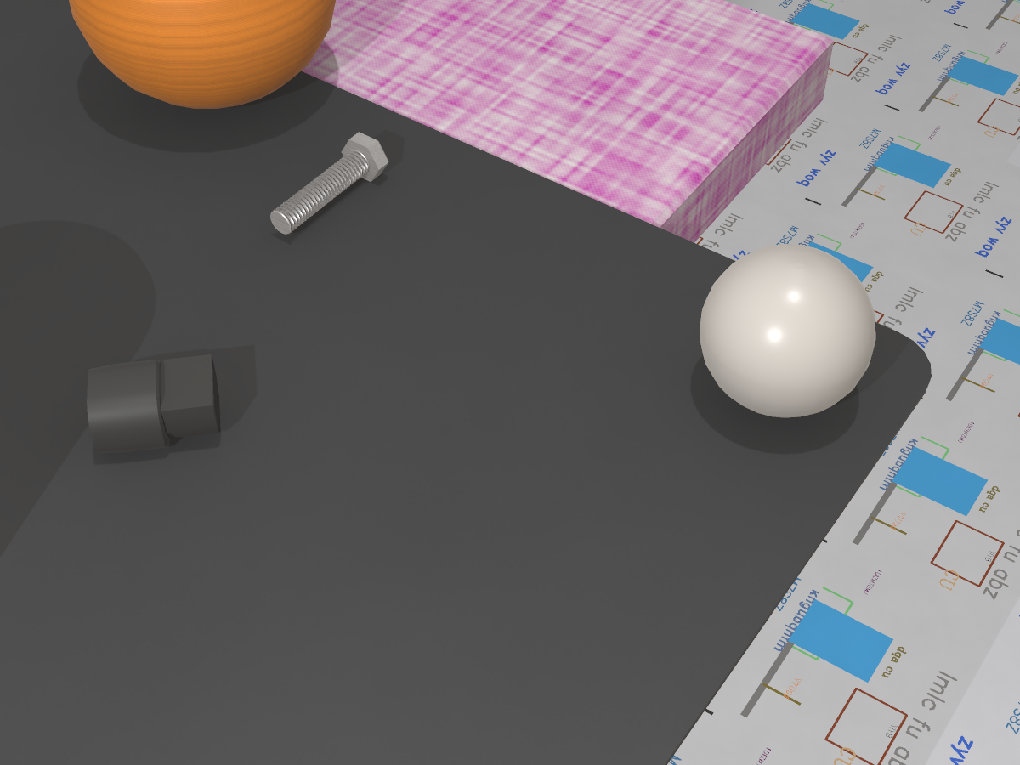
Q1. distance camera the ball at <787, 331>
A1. About 34.8 cm.

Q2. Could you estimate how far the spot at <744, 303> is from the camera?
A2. Roughly 35.3 cm.

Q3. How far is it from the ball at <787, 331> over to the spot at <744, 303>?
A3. Around 1.2 cm, point to point.

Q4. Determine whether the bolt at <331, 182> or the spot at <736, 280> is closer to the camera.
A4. The spot at <736, 280> is the nearer one.

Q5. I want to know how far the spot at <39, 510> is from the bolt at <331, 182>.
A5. 12.9 cm

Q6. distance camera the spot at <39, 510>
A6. The spot at <39, 510> sits about 35.7 cm away.

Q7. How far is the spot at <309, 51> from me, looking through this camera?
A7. It's about 44.9 cm away.

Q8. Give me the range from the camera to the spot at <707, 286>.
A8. I'd say 41.2 cm.

